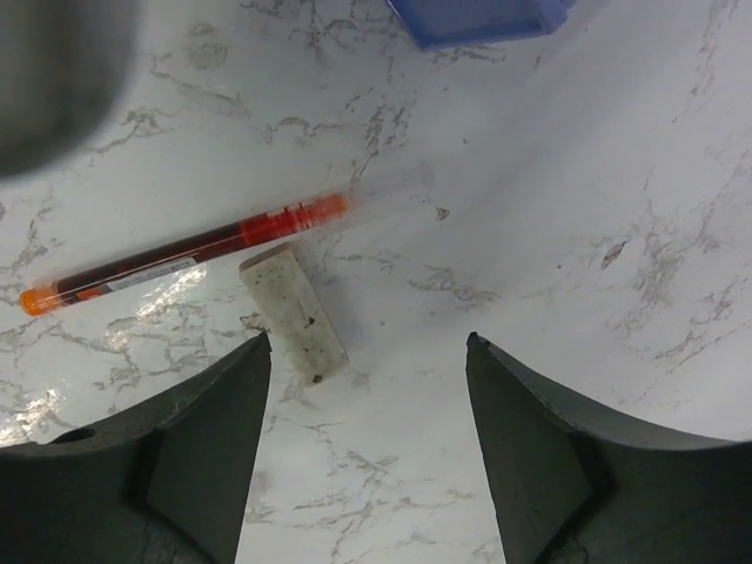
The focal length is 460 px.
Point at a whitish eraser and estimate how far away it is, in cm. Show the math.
Position in the image: (273, 275)
Opposite edges: (262, 254), (326, 377)
Size in the image = √((326 - 262)² + (377 - 254)²) = 139 px
Physical size ≈ 5.3 cm
Depth = focal length × physical size / size in the image = 460 × 5.3 / 139 = 17.5 cm
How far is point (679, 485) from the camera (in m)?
0.047
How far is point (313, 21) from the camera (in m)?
0.143
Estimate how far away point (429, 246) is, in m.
0.179
